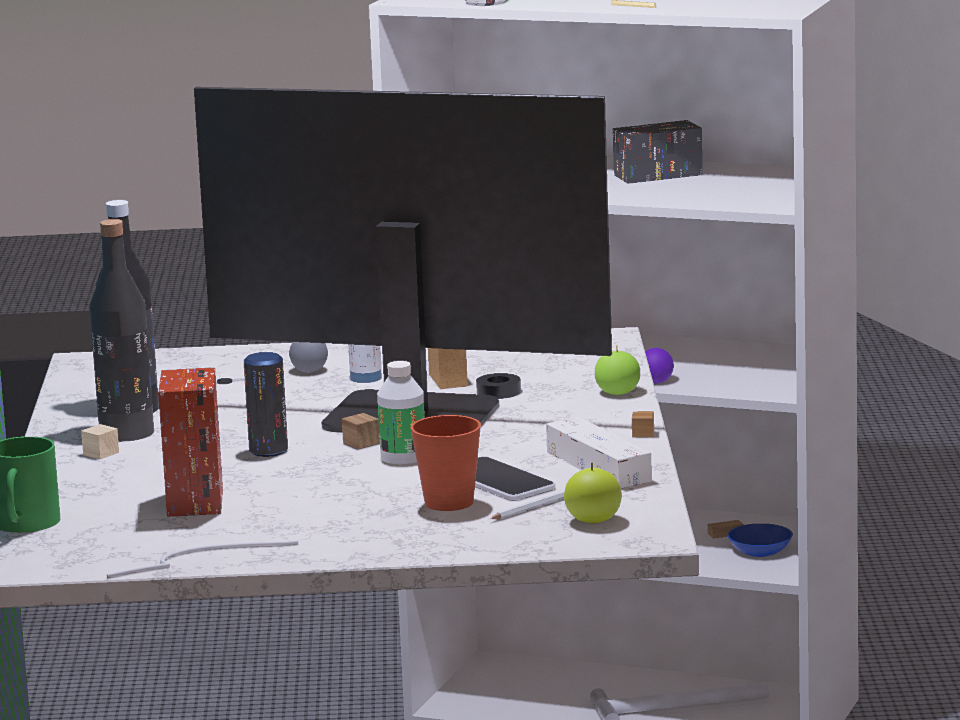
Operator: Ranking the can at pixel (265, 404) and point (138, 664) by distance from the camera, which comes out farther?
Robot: Point (138, 664).
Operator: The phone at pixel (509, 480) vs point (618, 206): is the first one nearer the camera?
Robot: Yes.
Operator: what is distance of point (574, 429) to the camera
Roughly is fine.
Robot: 4.3 metres.
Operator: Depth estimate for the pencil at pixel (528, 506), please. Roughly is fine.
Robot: 4.1 metres.
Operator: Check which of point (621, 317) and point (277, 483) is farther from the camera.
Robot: Point (621, 317).
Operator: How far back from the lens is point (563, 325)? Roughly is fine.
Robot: 4.4 metres.
